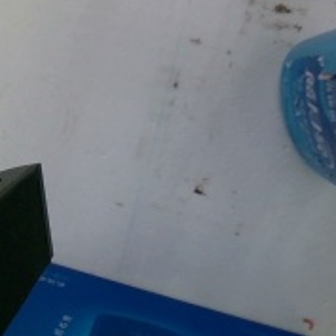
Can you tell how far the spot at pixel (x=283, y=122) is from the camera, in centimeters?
approximately 27.8 cm

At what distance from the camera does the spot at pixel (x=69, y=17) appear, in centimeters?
approximately 27.7 cm

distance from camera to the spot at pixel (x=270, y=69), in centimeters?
approximately 27.3 cm

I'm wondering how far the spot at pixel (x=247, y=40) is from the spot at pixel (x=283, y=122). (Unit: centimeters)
approximately 6.0 cm

